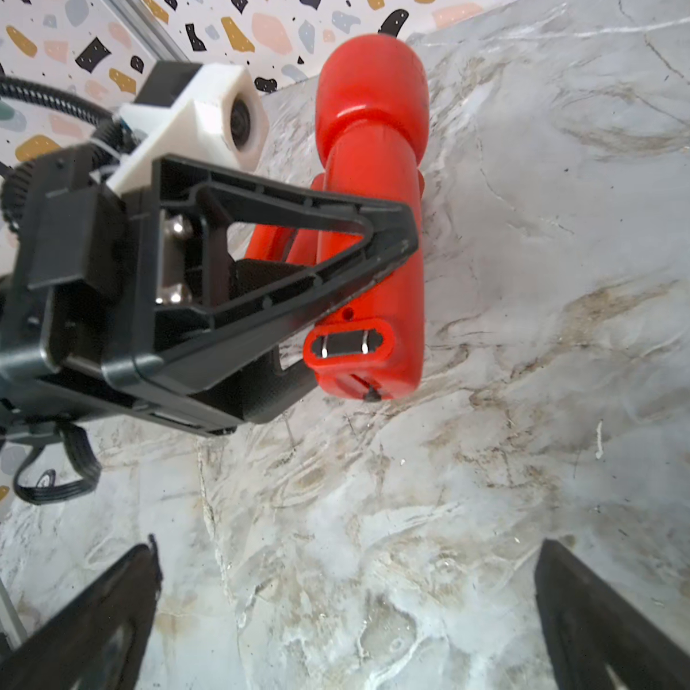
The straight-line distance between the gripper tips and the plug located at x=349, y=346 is 5 centimeters.
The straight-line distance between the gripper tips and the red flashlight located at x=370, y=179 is 11 centimeters.
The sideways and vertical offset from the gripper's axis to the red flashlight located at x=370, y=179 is 1 centimeter right and 8 centimeters up.
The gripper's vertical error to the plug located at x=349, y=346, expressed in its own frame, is 4 centimeters up.
